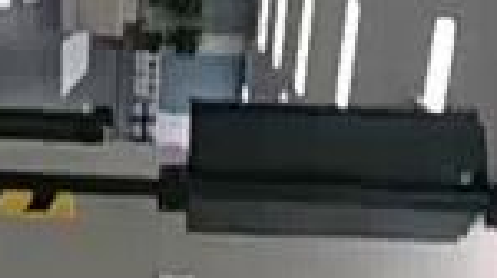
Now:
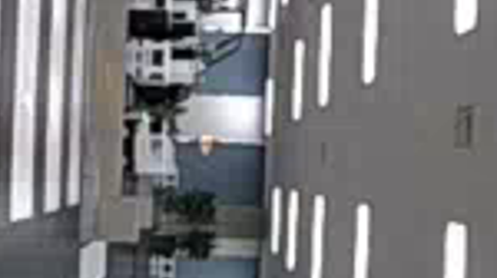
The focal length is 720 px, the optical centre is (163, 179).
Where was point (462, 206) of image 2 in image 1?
[454, 1]
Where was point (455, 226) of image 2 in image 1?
[444, 22]
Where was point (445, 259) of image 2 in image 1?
[430, 56]
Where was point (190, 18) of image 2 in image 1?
out of view
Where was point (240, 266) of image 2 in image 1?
[226, 62]
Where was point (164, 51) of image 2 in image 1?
out of view
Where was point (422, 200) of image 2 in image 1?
out of view
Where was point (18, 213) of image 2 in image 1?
out of view
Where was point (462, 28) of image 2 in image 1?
out of view
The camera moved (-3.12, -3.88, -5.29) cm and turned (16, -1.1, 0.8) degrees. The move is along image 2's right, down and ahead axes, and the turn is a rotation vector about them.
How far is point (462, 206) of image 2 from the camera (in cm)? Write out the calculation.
In image 1: (454, 1)
Lens distortion: small
With the camera's turn undone = (454, 1) rotated by (-16, 1.1, -0.8) degrees = (460, 201)
Shift in y = 201 - 206 = -5 px, too small to triangulate
Estimated depth ≈ 436.7 cm
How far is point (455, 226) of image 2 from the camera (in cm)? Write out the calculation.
In image 1: (444, 22)
Lens distortion: small
With the camera's turn undone = (444, 22) rotated by (-16, 1.1, -0.8) degrees = (453, 221)
Shift in y = 221 - 226 = -5 px, too small to triangulate
Estimated depth ≈ 446.9 cm
